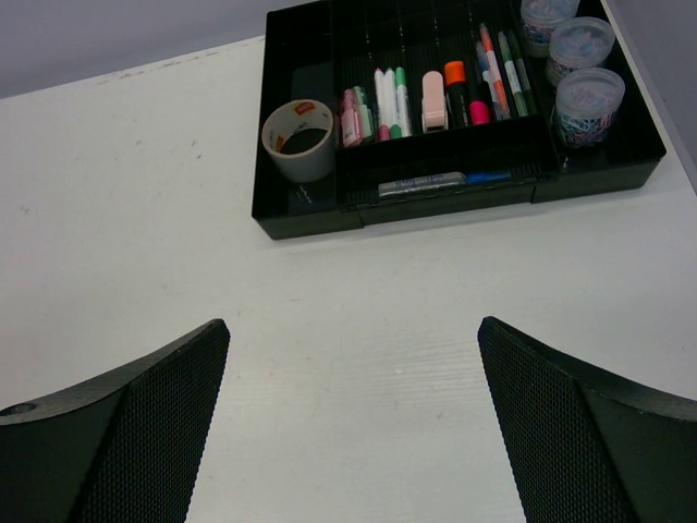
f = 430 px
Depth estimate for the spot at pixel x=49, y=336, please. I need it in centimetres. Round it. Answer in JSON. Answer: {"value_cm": 49}
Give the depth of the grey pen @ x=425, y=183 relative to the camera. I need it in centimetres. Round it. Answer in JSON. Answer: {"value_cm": 43}
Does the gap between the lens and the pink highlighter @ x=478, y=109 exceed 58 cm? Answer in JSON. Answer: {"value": false}
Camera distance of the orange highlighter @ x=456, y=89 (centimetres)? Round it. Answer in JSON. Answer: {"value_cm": 48}
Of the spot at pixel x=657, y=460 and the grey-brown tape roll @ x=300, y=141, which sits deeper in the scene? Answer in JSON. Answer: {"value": "grey-brown tape roll @ x=300, y=141"}
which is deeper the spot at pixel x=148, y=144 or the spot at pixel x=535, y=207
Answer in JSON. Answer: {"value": "spot at pixel x=148, y=144"}
